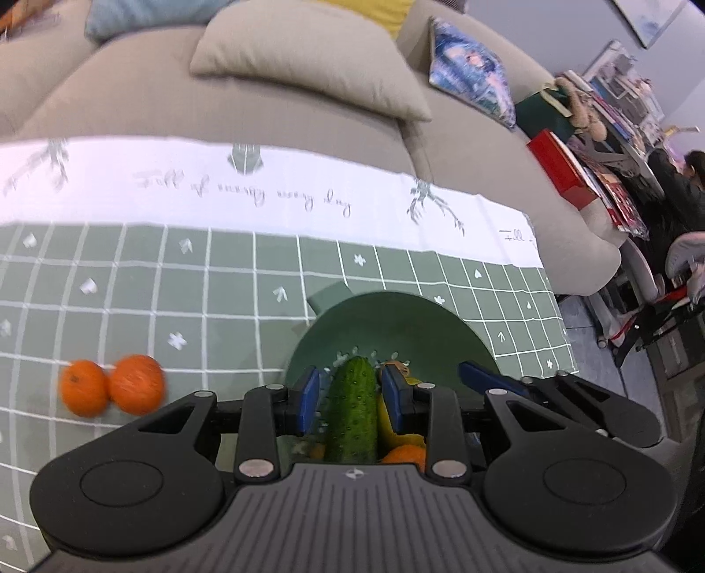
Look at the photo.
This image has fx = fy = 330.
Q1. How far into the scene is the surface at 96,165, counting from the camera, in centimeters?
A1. 28.1

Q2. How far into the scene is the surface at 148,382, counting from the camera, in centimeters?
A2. 19.0

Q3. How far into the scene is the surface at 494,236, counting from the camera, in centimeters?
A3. 51.4

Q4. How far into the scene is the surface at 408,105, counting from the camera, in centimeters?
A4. 52.1

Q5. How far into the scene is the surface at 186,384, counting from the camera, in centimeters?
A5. 23.1

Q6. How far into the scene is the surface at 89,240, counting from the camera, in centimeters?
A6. 24.3

